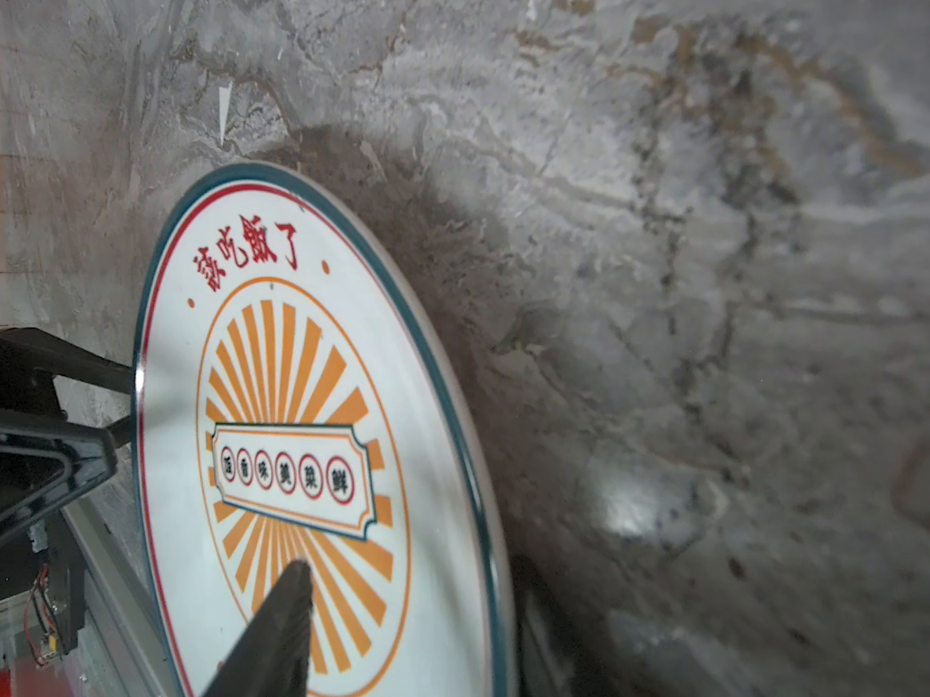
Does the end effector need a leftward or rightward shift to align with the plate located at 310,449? left
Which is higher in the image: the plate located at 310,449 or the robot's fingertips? the plate located at 310,449
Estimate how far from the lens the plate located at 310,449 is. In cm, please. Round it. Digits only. 14
